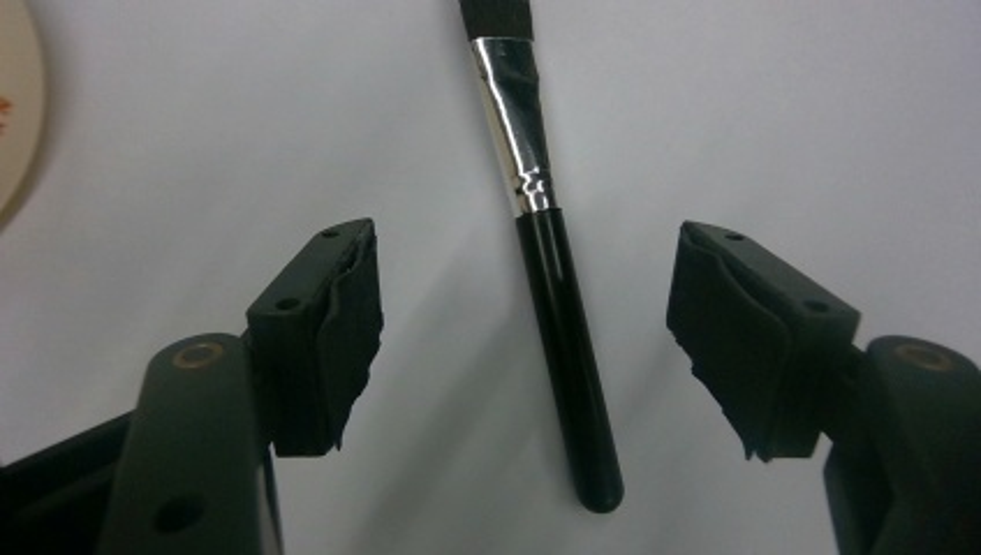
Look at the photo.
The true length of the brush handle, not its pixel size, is 75 mm.
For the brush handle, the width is 11 mm.
